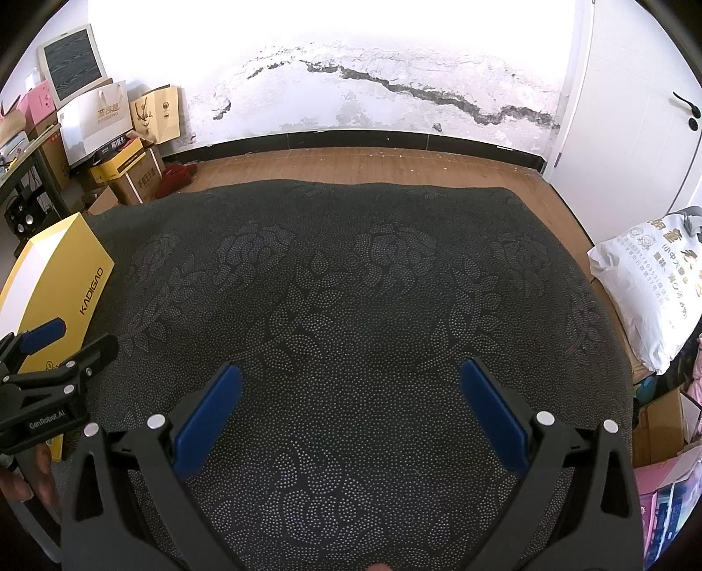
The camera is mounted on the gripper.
[request] Quick sanity check: the surface at (256,410) more than 10 cm out from the camera? Answer yes or no.
[reply] Yes.
[request] Quick sanity check: the surface at (303,406) more than 40 cm out from the camera? Answer yes or no.
[reply] No.
[request] Quick sanity check: the surface at (325,374) more than 10 cm out from the camera? Answer yes or no.
[reply] Yes.
[request] Quick sanity check: the surface at (398,319) more than 10 cm out from the camera? Answer yes or no.
[reply] Yes.
